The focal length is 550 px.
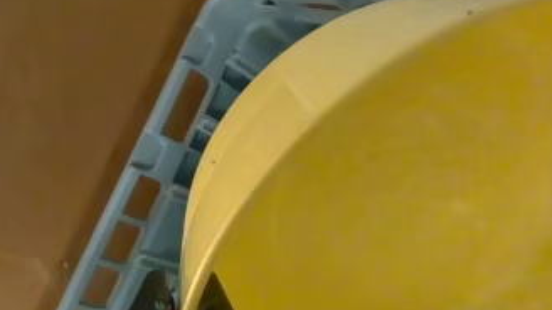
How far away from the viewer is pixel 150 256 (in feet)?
1.473

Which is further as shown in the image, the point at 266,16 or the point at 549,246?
the point at 266,16

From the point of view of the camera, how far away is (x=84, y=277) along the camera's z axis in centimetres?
42.8

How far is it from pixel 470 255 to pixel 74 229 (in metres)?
0.565

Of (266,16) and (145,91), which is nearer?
(266,16)

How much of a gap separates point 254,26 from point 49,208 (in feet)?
1.110

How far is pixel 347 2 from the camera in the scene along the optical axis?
0.352m

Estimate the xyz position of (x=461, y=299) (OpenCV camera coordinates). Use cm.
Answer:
(5.0, 3.9, 16.4)

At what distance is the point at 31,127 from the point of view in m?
0.570

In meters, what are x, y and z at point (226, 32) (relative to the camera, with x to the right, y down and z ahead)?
(-0.042, -0.102, 0.450)

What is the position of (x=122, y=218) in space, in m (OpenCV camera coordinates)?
(-0.125, 0.051, 0.435)

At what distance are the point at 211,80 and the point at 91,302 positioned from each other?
20.6cm

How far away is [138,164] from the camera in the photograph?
0.433 metres

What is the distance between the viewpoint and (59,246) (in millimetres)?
632

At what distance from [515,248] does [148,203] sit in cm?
33.0

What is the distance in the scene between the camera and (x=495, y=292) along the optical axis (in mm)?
163

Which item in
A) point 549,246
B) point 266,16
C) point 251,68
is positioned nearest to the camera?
point 549,246

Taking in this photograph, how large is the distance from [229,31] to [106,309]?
0.249 meters

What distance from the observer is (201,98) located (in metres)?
0.453

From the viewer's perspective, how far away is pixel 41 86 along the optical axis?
1.853 ft

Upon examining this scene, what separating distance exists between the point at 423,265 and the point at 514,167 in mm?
35

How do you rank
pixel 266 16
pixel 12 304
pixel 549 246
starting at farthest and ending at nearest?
pixel 12 304
pixel 266 16
pixel 549 246

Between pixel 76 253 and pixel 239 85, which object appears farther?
pixel 76 253
